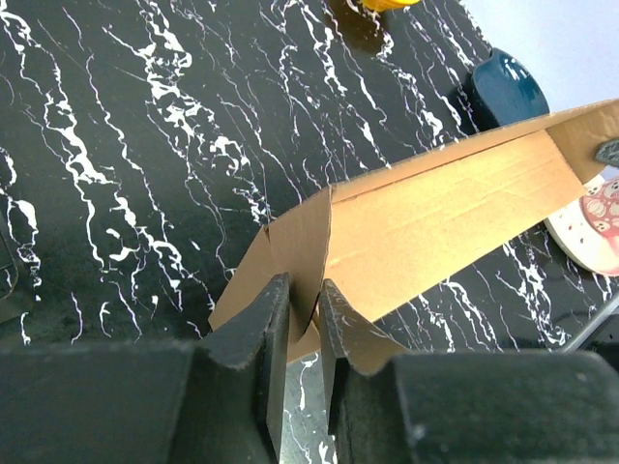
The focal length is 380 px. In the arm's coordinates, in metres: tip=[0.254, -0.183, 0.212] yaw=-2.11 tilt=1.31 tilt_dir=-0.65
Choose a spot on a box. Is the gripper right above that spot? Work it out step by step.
Box: pixel (377, 232)
Where the gripper would land: (306, 284)
Offset right in the image ~ 0.044 m
Offset up in the image ~ 0.037 m
Image right, in the arm's axes = (cos(yaw), sin(yaw)) = (cos(-2.11), sin(-2.11)) = (-0.513, -0.858)
Image up, in the arm's axes = (-sin(yaw), cos(yaw)) = (0.858, -0.513)
Move = offset right * image right + offset up * image up = 0.044 * (-0.513, -0.858) + 0.037 * (0.858, -0.513) = (0.009, -0.057) m
Target = tip + move = (0.254, -0.183) + (0.009, -0.057) = (0.263, -0.240) m
Distance to move = sqrt(0.009**2 + (-0.057)**2) = 0.058 m
Lined up (within 0.02 m)? 0.058 >= 0.02, so no
